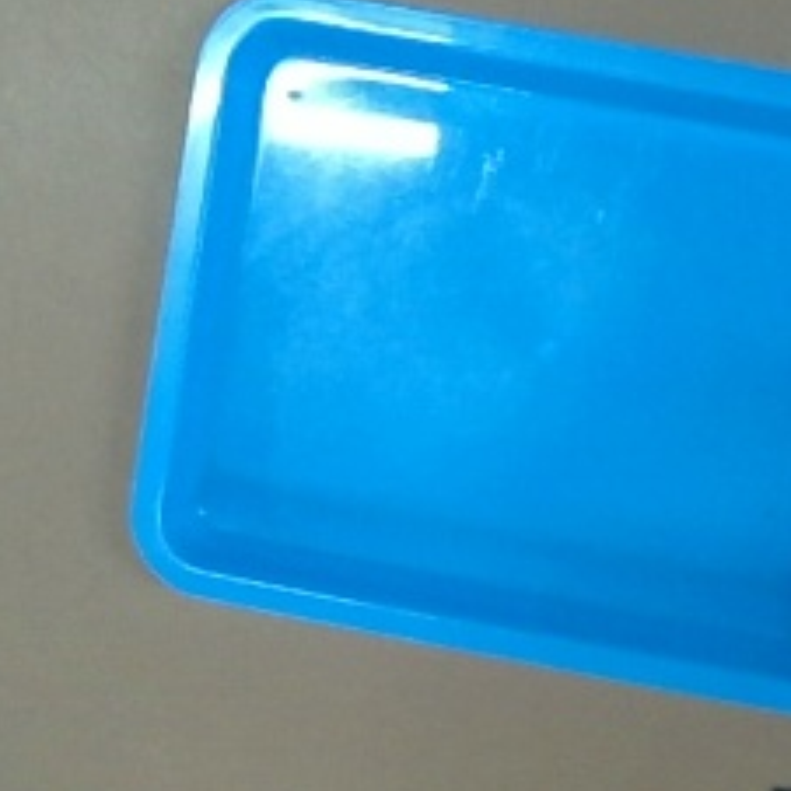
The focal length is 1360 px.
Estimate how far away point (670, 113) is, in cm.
58.1
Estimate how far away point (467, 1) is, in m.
0.586
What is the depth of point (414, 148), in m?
0.592
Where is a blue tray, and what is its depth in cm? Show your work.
Position in the image: (561, 337)
Edge pixels: (497, 657), (611, 44)
Size in the image = √((611 − 497)² + (657 − 44)²) = 624 px
Real size ≈ 26.4 cm
Distance from the camera = focal length × real size ÷ size in the image = 1360 × 26.4 ÷ 624 = 57.5 cm
